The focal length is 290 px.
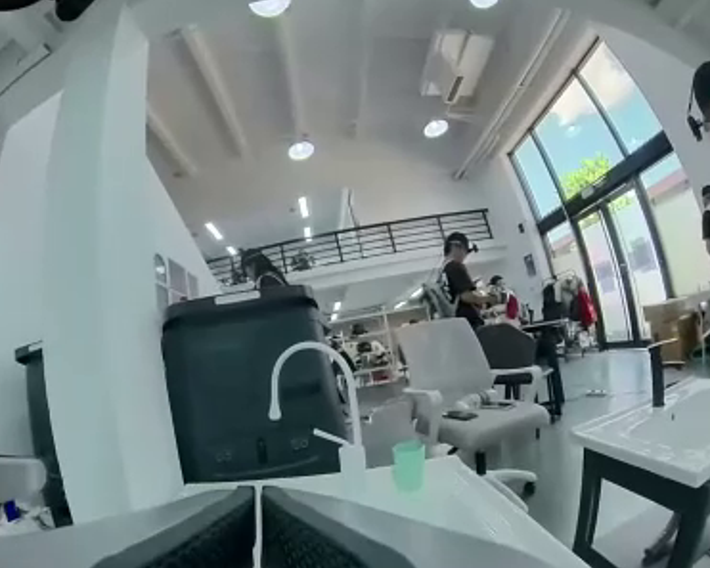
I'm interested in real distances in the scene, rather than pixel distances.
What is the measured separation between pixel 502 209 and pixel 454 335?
5.787m

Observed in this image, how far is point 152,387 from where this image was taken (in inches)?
22.39

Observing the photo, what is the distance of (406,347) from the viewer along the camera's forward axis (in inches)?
57.92

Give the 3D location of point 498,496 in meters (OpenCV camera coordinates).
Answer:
(0.307, 0.380, 0.471)

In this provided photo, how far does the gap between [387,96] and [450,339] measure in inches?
208.36

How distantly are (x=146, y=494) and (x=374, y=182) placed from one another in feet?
22.399

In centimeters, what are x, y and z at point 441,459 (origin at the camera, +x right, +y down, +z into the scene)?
(23.9, 41.9, 65.8)

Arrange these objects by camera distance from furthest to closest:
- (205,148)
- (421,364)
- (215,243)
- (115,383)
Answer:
1. (215,243)
2. (205,148)
3. (421,364)
4. (115,383)

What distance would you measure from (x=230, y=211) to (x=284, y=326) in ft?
19.706

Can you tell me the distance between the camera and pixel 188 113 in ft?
14.697

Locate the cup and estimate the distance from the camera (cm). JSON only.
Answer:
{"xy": [410, 463], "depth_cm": 55.7}

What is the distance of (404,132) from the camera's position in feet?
20.470

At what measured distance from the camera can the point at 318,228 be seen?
6669mm

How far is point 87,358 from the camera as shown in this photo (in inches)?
16.43

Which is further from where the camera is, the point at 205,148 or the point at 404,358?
the point at 205,148

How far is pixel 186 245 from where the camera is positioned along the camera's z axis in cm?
290.9

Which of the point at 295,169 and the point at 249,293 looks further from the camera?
the point at 295,169

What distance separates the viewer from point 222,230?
6163 mm
